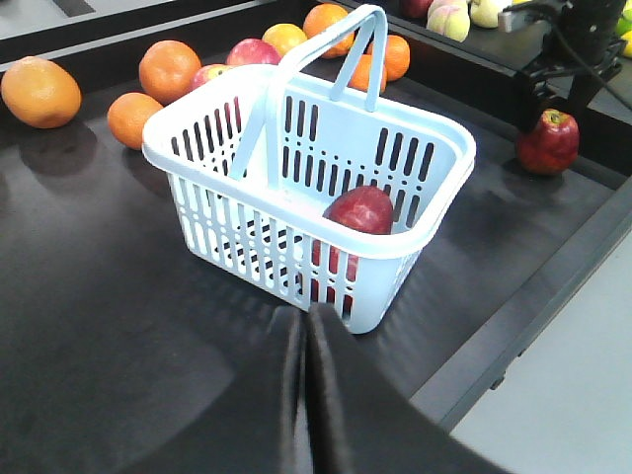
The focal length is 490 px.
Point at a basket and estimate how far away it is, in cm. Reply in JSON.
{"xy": [271, 172], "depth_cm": 37.3}
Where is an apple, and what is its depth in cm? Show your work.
Location: (547, 150)
Opposite edges: (534, 127), (569, 164)
Size in pixels = √((569 - 534)² + (164 - 127)²) = 51 px
Real size ≈ 6.5 cm
Depth = focal length · real size / size in pixels = 490 · 6.5 / 51 = 62.5 cm
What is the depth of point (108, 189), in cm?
61.2
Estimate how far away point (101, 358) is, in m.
0.44
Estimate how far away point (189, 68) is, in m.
0.72
